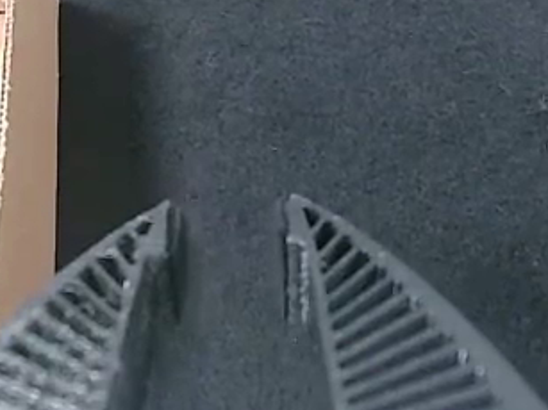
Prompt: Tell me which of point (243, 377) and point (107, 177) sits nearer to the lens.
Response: Pretty sure it's point (243, 377).

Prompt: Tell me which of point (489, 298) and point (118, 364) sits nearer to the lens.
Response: Pretty sure it's point (118, 364).

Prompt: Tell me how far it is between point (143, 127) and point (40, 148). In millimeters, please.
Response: They're about 36 mm apart.

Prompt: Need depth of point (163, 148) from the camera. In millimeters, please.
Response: It's roughly 244 mm from the lens.

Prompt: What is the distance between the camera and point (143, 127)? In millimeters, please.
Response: Around 248 mm.

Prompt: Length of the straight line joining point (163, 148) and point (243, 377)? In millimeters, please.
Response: I'd say 74 mm.

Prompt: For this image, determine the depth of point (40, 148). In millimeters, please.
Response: It's about 223 mm away.

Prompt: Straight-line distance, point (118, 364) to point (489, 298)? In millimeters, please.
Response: roughly 134 mm

